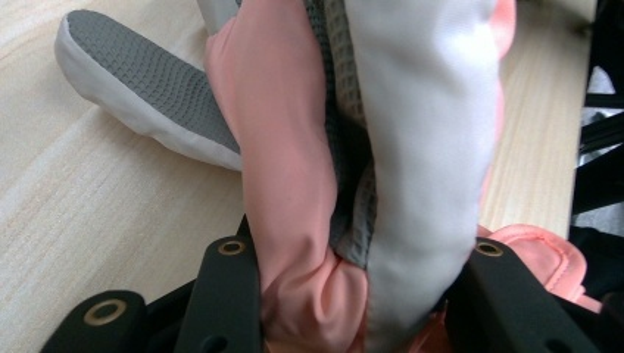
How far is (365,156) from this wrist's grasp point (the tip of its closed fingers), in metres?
0.048

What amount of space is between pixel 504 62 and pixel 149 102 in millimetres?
210

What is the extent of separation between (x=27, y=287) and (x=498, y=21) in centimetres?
13.3

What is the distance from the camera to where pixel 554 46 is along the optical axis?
23.0 centimetres

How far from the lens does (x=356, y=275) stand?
6.4cm

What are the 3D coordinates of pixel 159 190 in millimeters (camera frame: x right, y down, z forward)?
(-53, 5, 111)

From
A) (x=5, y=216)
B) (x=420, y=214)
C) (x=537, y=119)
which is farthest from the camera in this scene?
(x=537, y=119)

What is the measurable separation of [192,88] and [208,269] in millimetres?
54

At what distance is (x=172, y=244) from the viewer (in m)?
0.108

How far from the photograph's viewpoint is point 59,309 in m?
0.093

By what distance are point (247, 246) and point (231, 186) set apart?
49mm

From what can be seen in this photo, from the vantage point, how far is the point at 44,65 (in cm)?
10.9

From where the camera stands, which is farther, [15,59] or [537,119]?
[537,119]

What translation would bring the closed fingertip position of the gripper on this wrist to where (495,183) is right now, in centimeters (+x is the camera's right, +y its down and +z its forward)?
(8.9, -0.4, 5.8)

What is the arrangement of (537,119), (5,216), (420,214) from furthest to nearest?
(537,119) → (5,216) → (420,214)

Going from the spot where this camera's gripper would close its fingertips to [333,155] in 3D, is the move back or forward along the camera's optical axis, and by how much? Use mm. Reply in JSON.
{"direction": "back", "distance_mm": 47}

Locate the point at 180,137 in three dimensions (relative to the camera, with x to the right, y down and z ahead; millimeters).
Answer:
(-36, -11, 88)

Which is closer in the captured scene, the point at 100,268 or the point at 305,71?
the point at 305,71

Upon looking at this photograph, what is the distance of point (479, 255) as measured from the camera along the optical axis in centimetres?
7.1

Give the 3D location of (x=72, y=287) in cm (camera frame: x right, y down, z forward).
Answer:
(-7.2, 3.4, 9.6)

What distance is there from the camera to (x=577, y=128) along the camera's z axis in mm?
214

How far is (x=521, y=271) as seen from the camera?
0.066m

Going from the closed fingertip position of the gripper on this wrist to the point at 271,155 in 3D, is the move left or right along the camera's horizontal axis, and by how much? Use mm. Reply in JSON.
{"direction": "left", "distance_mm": 18}

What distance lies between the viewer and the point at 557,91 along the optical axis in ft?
0.709

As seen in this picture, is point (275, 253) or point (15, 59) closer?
point (275, 253)

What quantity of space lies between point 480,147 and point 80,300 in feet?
0.377

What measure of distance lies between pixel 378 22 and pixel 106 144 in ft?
0.336
